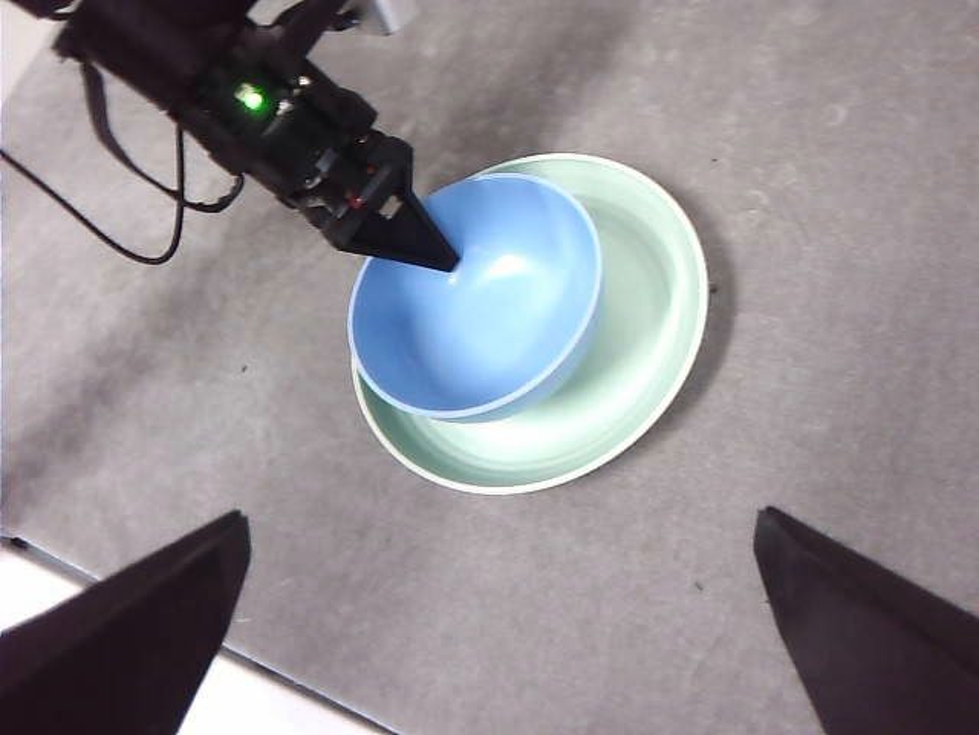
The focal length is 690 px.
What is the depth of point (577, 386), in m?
0.366
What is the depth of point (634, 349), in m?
0.359
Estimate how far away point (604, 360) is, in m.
0.365
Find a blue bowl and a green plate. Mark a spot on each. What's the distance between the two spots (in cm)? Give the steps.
Blue bowl: pixel (474, 343), depth ≈ 38.7 cm
Green plate: pixel (637, 363), depth ≈ 35.4 cm
Difference across the image ≈ 8.5 cm
Depth difference = 38.7 - 35.4 = 3.3 cm
Total distance = sqrt(difference across the image^2 + depth difference^2) = sqrt(8.5^2 + 3.3^2) = 9.1 cm
